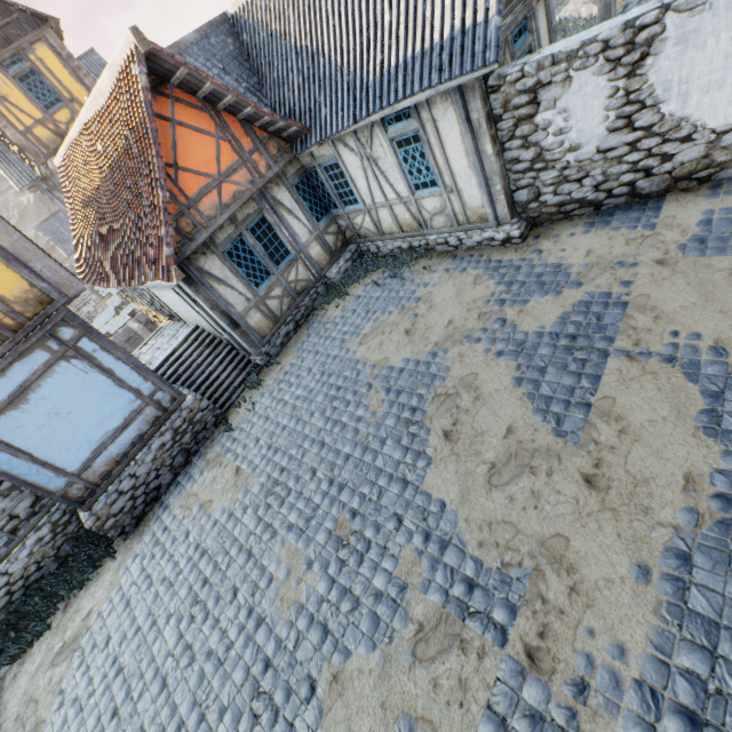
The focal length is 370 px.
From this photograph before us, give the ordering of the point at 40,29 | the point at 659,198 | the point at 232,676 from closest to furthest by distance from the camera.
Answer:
the point at 232,676, the point at 659,198, the point at 40,29

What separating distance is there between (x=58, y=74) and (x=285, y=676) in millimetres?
21650

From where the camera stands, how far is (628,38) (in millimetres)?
5453

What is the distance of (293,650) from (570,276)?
741 centimetres

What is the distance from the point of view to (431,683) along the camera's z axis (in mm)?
3947

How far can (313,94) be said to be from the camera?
8203mm

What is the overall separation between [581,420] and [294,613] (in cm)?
481

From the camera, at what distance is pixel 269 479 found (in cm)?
710

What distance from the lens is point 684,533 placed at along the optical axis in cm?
374

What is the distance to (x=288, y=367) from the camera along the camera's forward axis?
9320 mm

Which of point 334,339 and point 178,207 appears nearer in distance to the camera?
point 178,207

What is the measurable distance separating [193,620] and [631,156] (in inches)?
430

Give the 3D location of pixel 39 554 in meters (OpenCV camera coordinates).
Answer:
(-7.37, 4.25, 8.27)

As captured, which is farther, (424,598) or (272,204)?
(272,204)

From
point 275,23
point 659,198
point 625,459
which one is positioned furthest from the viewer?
point 275,23

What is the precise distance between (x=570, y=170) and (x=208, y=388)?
9522 mm

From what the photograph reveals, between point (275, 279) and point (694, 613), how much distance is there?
9536 mm

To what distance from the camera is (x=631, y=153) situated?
21.5 ft

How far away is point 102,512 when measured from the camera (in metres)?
7.61

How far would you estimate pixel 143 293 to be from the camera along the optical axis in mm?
10844

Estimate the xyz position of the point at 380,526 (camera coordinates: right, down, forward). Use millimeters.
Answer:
(210, 2362, 5379)

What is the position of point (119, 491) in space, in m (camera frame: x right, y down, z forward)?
(-5.24, 2.66, 7.79)

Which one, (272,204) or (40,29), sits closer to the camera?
(272,204)
